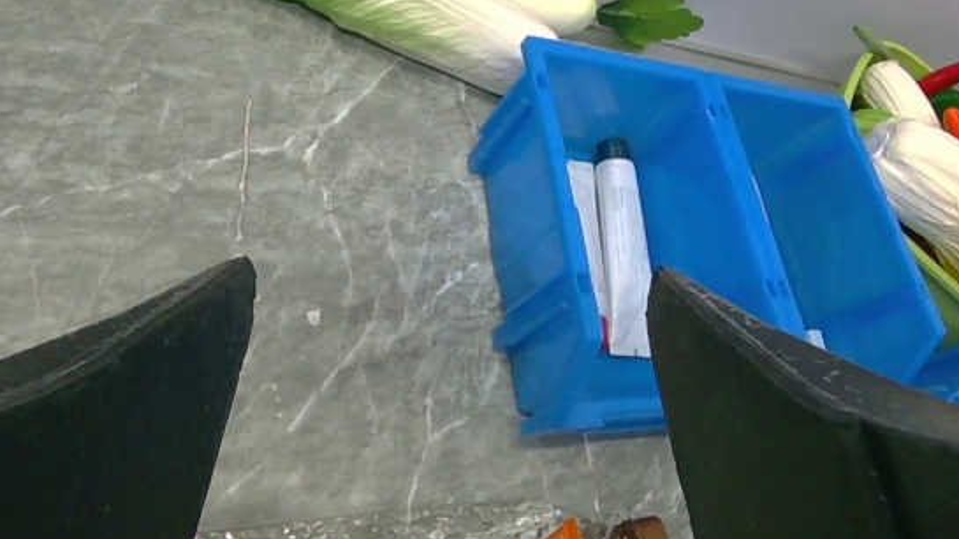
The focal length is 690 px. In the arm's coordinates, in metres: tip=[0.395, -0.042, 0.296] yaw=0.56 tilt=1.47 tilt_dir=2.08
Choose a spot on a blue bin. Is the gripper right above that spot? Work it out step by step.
Blue bin: pixel (718, 141)
Where the gripper would land: (257, 492)
Gap right in the picture ≈ 0.257 m
Gap up in the picture ≈ 0.231 m
Picture right, in the arm's axes = (cos(yaw), sin(yaw)) = (cos(0.56), sin(0.56)) = (0.847, 0.531)
Picture up, in the arm's axes = (-sin(yaw), cos(yaw)) = (-0.531, 0.847)
Move = gap right × picture right + gap up × picture up = 0.257 × (0.847, 0.531) + 0.231 × (-0.531, 0.847) = (0.095, 0.332) m
Goal = tip + move = (0.395, -0.042) + (0.095, 0.332) = (0.490, 0.290) m
Distance to move = √(0.095² + 0.332²) = 0.345 m
Lined up (within 0.02 m)? 0.345 ≥ 0.02, so no
